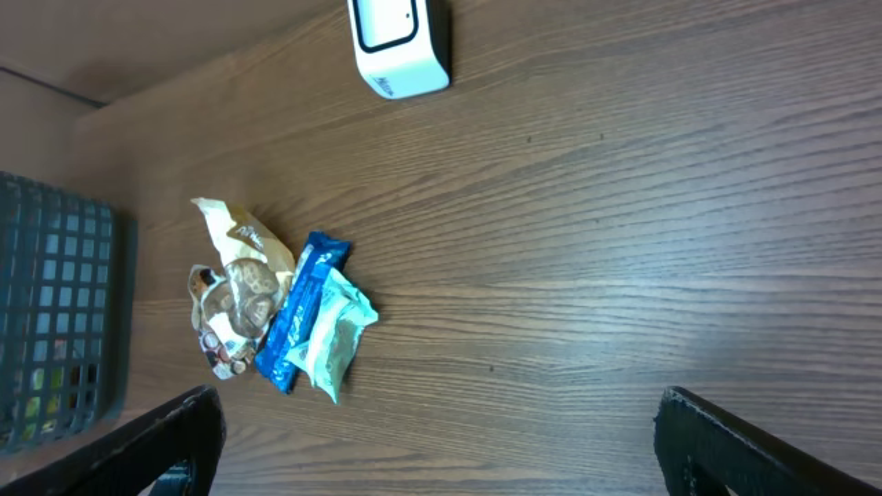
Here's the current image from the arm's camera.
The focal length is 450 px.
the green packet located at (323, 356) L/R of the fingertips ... Left
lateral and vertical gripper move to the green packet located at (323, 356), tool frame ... Left 0.117 m, then down 0.218 m
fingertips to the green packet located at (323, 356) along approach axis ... 0.293 m
